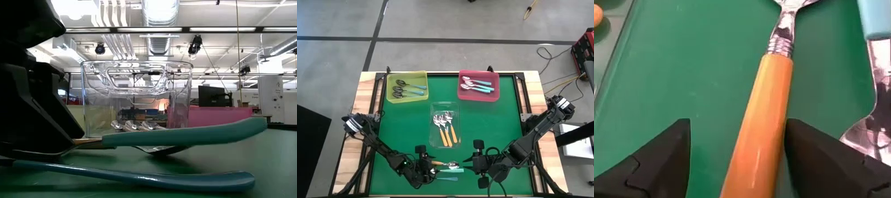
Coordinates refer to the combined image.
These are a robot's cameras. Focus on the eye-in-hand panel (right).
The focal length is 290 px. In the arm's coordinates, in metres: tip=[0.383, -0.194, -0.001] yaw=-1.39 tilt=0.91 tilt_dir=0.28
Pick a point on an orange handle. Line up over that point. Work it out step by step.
Orange handle: pixel (759, 132)
Where the gripper would land: (739, 130)
Gap right in the image ≈ 0.007 m
Gap up in the image ≈ -0.005 m
Image right, in the arm's axes = (cos(yaw), sin(yaw)) = (cos(-1.39), sin(-1.39)) = (0.180, -0.984)
Image up, in the arm's axes = (-sin(yaw), cos(yaw)) = (0.984, 0.180)
Move = gap right × image right + gap up × image up = 0.007 × (0.180, -0.984) + (-0.005) × (0.984, 0.180) = (-0.004, -0.008) m
Goal = tip + move = (0.383, -0.194) + (-0.004, -0.008) = (0.379, -0.202) m
Distance to move = √((-0.004)² + (-0.008)²) = 0.009 m
Lined up before moving (within 0.02 m)? 0.009 < 0.02, so yes
